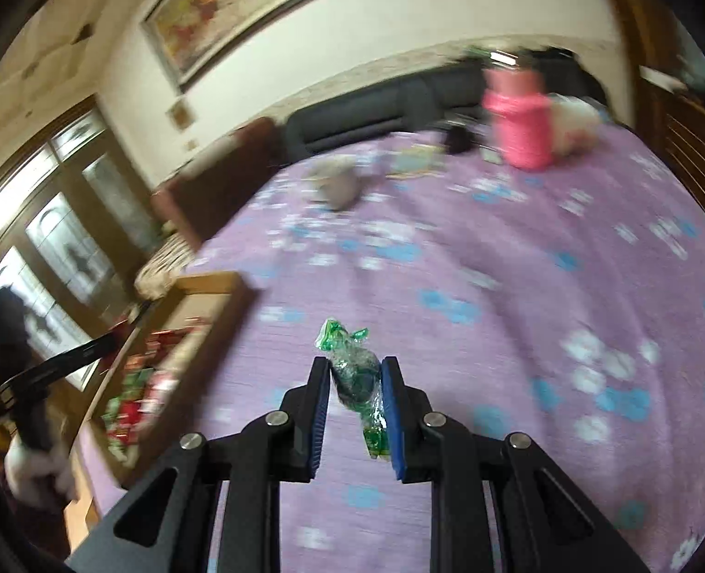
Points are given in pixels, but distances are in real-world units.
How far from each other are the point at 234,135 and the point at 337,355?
1770mm

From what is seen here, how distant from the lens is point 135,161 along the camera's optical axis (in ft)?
7.669

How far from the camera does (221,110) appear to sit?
1.717 metres

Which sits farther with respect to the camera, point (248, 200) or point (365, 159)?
point (248, 200)

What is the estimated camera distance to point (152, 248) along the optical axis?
2.673 m

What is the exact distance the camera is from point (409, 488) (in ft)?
0.446

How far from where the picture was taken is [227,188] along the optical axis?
140.6 centimetres

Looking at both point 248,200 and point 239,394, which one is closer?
point 239,394

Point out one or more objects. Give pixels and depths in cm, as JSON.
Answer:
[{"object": "green wrapped candy", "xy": [356, 378], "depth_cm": 11.0}, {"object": "box", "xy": [208, 286], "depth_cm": 38.4}, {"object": "purple flowered tablecloth", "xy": [494, 277], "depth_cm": 21.8}]

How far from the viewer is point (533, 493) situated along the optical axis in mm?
40

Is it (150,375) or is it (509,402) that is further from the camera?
(150,375)

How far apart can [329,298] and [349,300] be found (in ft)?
0.076

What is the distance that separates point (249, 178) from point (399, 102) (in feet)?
3.100

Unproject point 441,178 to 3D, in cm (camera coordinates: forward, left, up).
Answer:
(37.5, -12.8, 15.6)

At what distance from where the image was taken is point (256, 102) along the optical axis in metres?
1.613

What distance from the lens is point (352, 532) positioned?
0.407 ft

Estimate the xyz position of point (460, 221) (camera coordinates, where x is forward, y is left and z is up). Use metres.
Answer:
(0.288, -0.117, 0.071)

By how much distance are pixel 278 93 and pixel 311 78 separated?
27.6 centimetres
